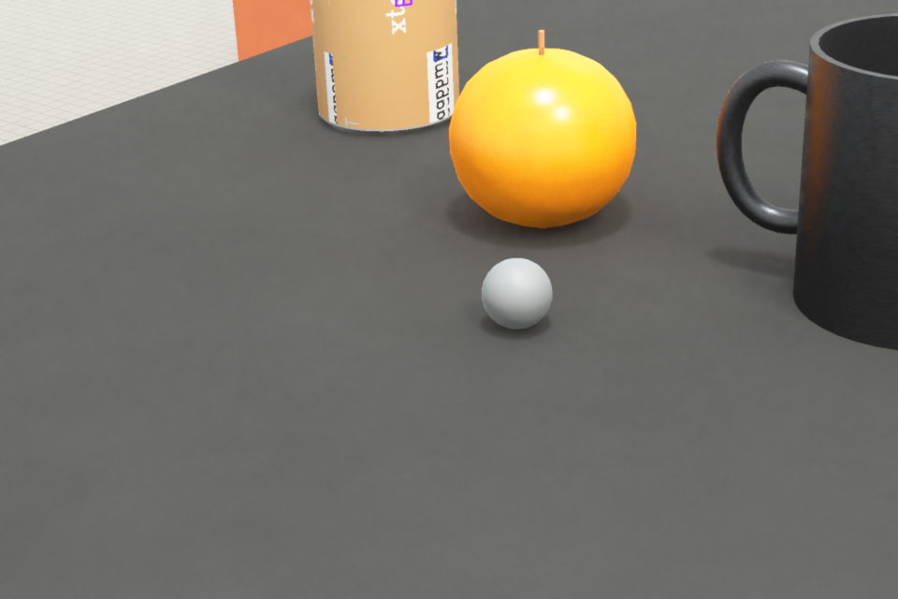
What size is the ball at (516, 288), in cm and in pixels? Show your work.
True span ≈ 2.6 cm
Edges: (516, 258), (516, 328)
Span in the image = 328 - 258 = 70 px
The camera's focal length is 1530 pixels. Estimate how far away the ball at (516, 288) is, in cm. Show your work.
Depth = focal length × true span / span in the image = 1530 × 2.6 / 70 = 56.8 cm
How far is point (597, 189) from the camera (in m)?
0.635
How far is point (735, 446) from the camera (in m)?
0.497
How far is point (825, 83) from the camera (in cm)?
53.7
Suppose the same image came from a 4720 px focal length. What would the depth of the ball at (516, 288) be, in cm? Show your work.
Depth = focal length × true span / span in the image = 4720 × 2.6 / 70 = 175.3 cm
